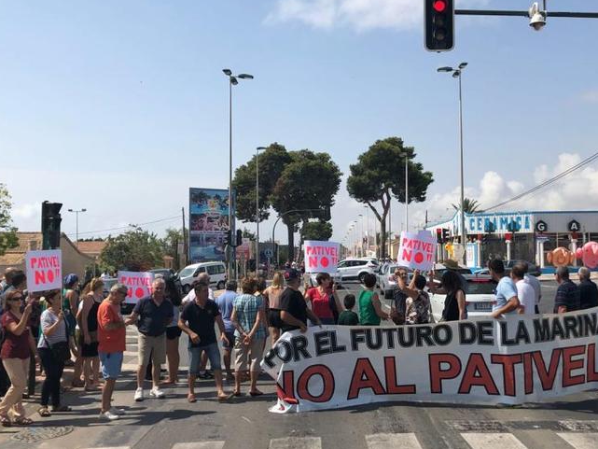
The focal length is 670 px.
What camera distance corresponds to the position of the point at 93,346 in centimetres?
1026

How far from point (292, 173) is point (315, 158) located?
3.95 meters

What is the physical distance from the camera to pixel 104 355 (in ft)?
28.4

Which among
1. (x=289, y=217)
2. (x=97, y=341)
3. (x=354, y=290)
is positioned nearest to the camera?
(x=97, y=341)

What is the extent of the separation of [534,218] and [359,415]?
49.5 meters

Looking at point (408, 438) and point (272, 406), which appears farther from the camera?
point (272, 406)

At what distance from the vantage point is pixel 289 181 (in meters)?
73.1

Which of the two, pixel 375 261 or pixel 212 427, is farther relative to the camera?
pixel 375 261

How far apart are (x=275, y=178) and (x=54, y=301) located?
219ft

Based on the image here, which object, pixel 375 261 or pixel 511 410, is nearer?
pixel 511 410

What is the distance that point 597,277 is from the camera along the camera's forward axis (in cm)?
4414

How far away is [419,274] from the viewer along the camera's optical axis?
37.7 ft

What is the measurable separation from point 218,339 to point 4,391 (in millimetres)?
6939

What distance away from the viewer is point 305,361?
8595mm

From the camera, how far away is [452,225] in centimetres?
6542

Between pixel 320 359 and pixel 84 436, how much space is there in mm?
2897

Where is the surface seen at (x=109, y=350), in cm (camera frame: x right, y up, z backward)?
(-238, -159, -867)

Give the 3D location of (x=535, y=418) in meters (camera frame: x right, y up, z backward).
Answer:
(2.74, -2.25, -7.64)

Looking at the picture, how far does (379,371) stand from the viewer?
8.64m

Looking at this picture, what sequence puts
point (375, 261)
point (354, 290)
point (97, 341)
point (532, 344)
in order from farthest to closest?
point (375, 261)
point (354, 290)
point (97, 341)
point (532, 344)

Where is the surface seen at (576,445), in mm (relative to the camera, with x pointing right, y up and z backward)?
(2717, -2170, -6449)

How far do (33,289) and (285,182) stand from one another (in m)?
63.6

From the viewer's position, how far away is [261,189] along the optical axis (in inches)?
2996
